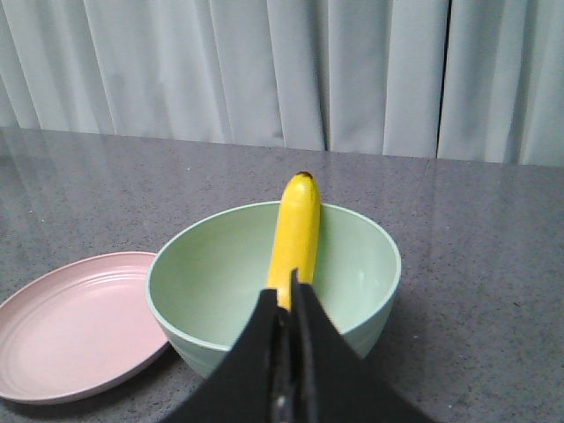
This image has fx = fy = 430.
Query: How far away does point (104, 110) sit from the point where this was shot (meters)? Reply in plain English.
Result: The distance between the lens and point (104, 110) is 1.011m.
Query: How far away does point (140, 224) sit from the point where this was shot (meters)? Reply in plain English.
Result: The distance between the lens and point (140, 224) is 0.624m.
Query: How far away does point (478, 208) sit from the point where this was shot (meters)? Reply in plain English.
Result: The distance between the lens and point (478, 208) is 0.583m.
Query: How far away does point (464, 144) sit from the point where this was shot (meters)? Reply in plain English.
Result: The distance between the lens and point (464, 144) is 0.719m.
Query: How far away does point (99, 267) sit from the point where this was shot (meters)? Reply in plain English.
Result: The distance between the lens and point (99, 267) is 0.498m.
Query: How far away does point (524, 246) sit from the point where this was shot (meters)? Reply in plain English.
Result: The distance between the lens and point (524, 246) is 0.496m.
